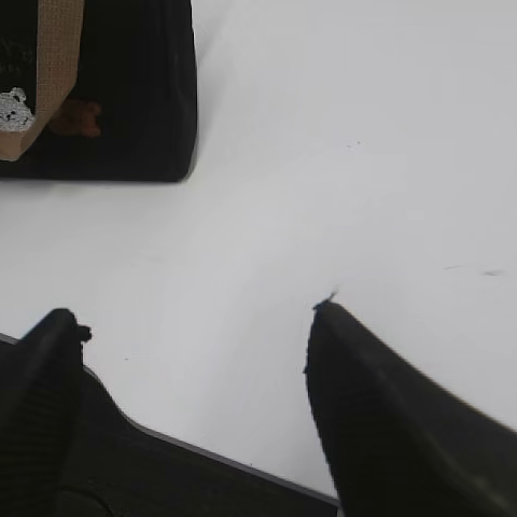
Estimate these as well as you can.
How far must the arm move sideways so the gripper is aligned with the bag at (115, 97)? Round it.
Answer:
left by 5 cm
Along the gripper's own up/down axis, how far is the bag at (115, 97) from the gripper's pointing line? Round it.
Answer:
up by 1 cm
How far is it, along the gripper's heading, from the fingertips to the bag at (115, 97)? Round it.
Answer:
approximately 27 cm
